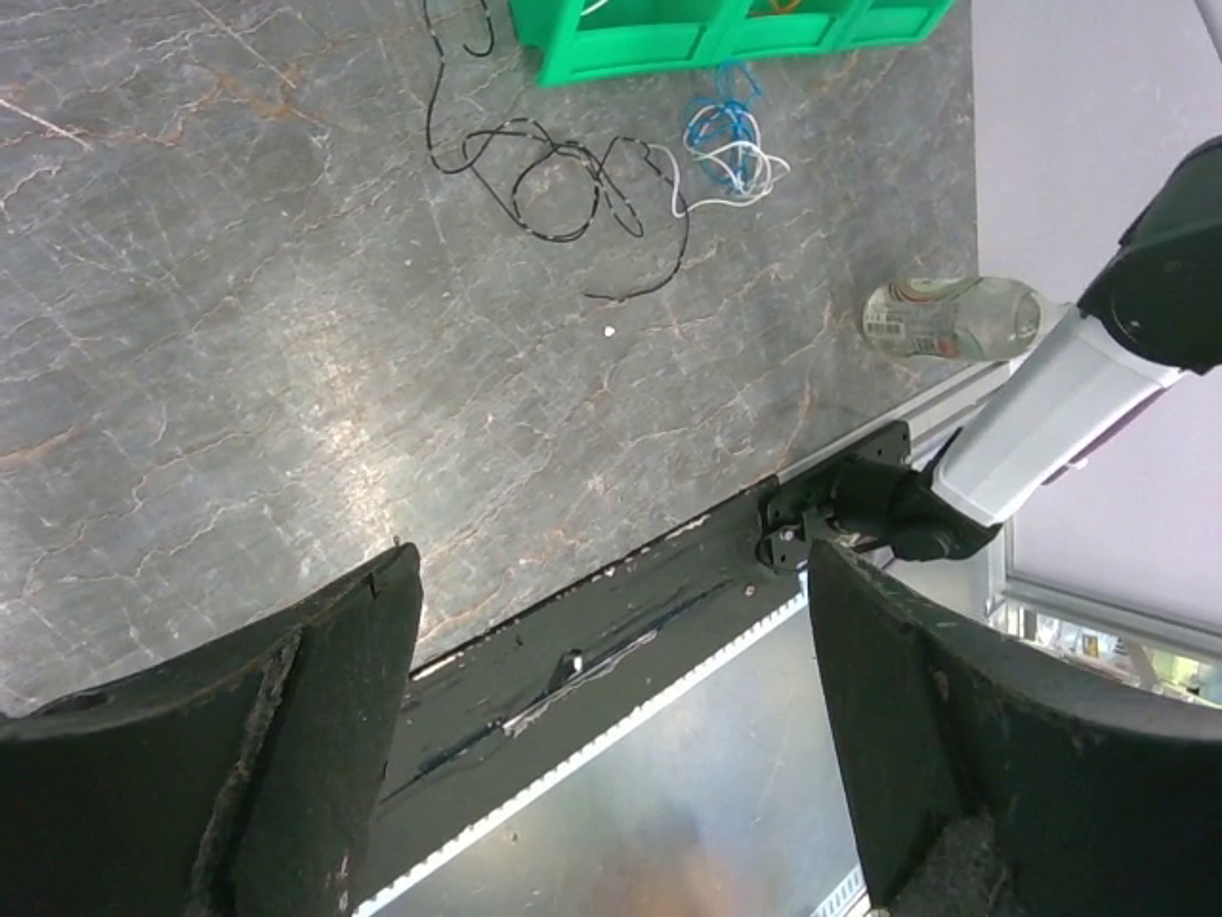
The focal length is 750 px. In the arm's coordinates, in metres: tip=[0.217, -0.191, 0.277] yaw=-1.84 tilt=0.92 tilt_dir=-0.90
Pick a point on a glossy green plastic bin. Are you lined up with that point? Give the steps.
Glossy green plastic bin: pixel (631, 37)
Where the gripper would land if lowered straight down: (277, 428)
Offset right in the picture ≈ 0.180 m
Offset up in the picture ≈ 0.200 m
Picture right, in the arm's axes = (cos(yaw), sin(yaw)) = (cos(-1.84), sin(-1.84)) = (-0.266, -0.964)
Picture up, in the arm's axes = (-sin(yaw), cos(yaw)) = (0.964, -0.266)
Move = offset right × picture right + offset up × picture up = 0.180 × (-0.266, -0.964) + 0.200 × (0.964, -0.266) = (0.145, -0.227) m
New position = tip + move = (0.217, -0.191) + (0.145, -0.227) = (0.362, -0.418) m
Distance to move = √(0.145² + (-0.227)²) = 0.269 m
Lined up (within 0.02 m)? 0.269 ≥ 0.02, so no
